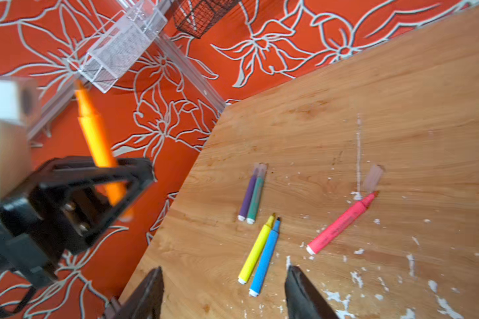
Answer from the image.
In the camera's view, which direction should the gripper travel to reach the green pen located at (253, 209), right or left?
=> right
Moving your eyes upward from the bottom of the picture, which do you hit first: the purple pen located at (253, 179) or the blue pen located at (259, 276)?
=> the blue pen
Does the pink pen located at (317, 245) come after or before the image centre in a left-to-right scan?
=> after
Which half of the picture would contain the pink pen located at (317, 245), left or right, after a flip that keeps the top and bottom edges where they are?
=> left
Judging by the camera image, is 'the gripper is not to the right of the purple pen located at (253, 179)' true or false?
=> true
